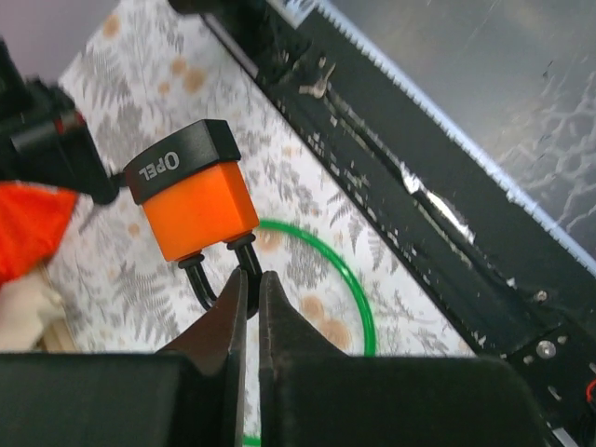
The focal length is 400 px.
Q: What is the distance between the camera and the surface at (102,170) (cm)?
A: 32.0cm
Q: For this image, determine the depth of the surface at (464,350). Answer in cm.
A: 42.4cm
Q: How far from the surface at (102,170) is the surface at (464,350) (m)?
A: 0.389m
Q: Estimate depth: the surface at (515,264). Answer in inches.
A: 16.2in
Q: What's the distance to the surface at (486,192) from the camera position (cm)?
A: 42.7cm
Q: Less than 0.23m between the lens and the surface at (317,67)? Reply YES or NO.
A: NO
